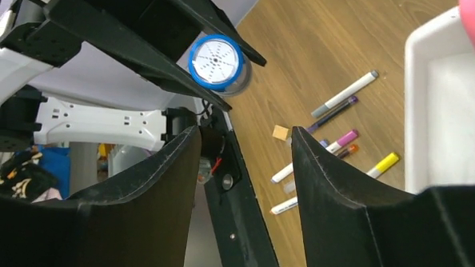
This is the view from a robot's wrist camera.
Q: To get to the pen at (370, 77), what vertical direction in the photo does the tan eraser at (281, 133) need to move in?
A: Up.
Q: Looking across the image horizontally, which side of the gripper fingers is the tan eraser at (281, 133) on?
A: Right.
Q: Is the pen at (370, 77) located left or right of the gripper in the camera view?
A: Right.
